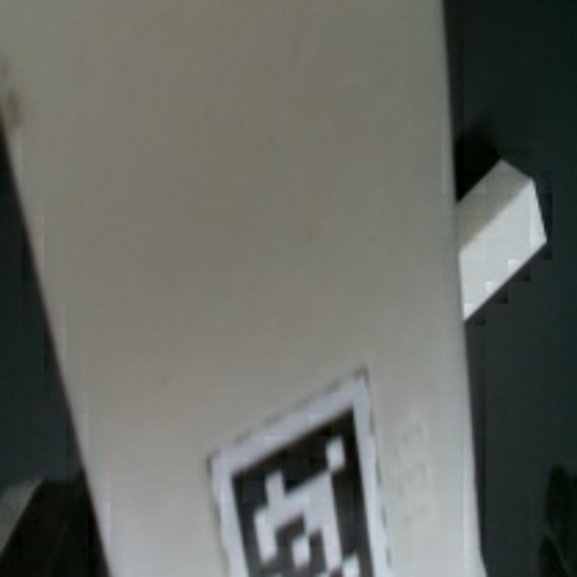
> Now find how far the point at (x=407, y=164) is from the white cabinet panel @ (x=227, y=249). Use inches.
1.0 inches
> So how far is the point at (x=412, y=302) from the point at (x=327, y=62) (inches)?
0.9 inches
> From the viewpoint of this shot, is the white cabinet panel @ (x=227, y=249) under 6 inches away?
yes
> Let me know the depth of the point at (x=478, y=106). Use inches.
9.1 inches
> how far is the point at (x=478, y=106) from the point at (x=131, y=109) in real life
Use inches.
8.6 inches
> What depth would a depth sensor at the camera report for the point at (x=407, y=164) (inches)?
2.4 inches
